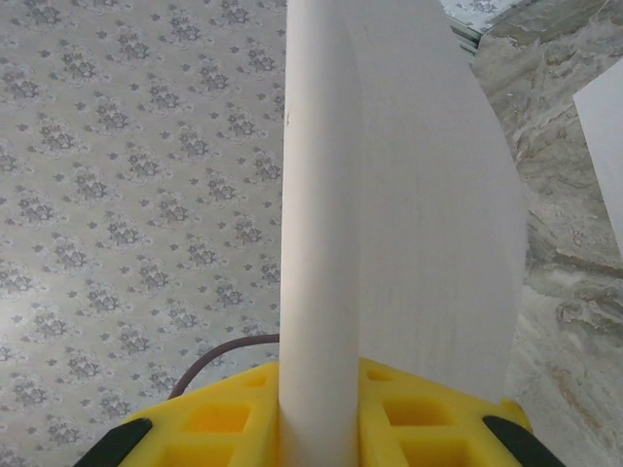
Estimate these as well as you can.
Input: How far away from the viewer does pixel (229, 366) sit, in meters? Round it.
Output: 0.68m
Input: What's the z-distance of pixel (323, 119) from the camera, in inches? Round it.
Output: 3in
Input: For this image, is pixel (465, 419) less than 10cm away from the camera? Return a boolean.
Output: true
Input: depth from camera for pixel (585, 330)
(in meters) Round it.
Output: 0.36m
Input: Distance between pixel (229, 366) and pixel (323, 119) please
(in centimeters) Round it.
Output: 68cm
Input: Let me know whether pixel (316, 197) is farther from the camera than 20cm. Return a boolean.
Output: false
